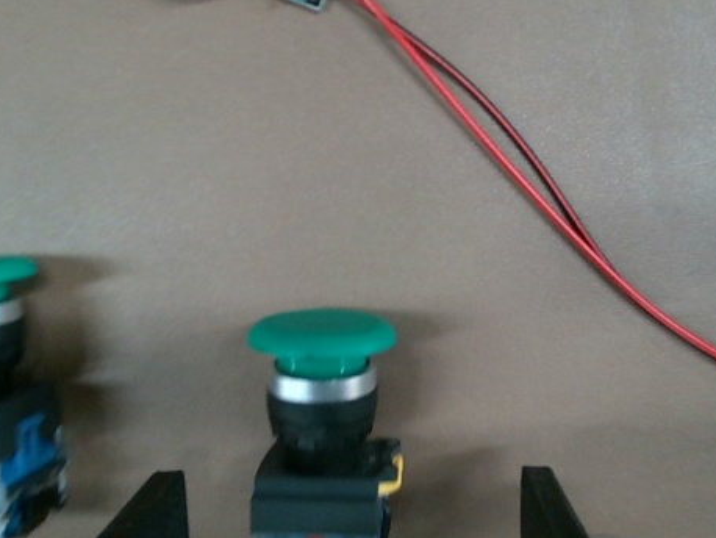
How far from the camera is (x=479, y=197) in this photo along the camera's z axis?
0.17 m

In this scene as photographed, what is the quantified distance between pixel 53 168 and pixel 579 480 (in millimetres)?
181

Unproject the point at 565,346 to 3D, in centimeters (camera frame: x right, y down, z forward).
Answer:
(6.0, 2.2, 17.2)

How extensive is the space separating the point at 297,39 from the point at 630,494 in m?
0.16

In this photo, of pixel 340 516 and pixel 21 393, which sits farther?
pixel 21 393

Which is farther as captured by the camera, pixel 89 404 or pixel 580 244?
pixel 89 404

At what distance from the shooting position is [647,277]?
16.9 centimetres

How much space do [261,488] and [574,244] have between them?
0.353 feet

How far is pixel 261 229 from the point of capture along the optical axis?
179 mm

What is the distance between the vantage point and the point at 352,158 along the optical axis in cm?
17.6

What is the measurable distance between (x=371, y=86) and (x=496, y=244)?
58 millimetres

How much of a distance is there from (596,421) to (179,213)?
0.14 m

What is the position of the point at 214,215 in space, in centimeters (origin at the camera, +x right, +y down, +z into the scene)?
(-4.2, -1.6, 18.1)

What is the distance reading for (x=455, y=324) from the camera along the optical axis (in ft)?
0.57

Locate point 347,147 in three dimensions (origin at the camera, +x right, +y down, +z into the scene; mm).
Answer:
(-3, -35, 176)

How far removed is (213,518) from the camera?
186 millimetres

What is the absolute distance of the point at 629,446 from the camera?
0.17 m

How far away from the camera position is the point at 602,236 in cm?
17.0

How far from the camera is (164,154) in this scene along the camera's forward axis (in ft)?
0.59

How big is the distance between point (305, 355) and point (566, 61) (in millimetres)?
110

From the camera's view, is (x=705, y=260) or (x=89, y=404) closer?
(x=705, y=260)
